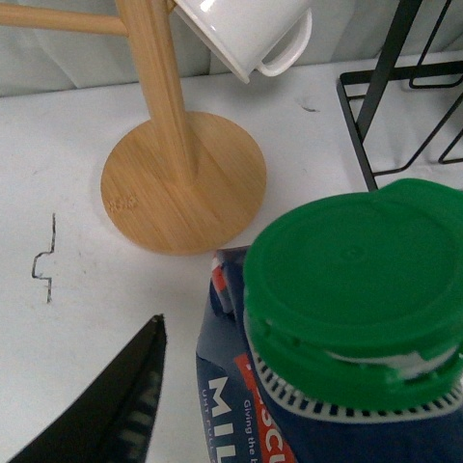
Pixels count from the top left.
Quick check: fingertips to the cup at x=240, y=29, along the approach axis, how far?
The approach-axis offset between the TCP and the cup at x=240, y=29 is 12.6 cm.
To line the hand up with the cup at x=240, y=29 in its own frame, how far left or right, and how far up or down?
To center the cup at x=240, y=29 on the tool axis, the gripper moves 0.3 cm right and 6.4 cm up.
